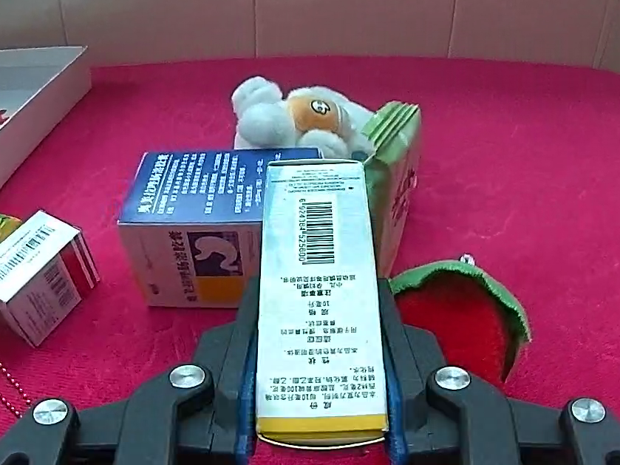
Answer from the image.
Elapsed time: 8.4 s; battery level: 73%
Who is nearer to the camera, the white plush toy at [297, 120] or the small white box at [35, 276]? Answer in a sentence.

The small white box is closer to the camera.

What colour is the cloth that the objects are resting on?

The cloth is a deep pinkish red.

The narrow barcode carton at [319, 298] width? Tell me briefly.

1.0 inches or so.

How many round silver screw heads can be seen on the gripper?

Four round silver screw heads can be seen.

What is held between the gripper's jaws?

A tall printed carton

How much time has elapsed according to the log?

The elapsed time is 8.4 s.

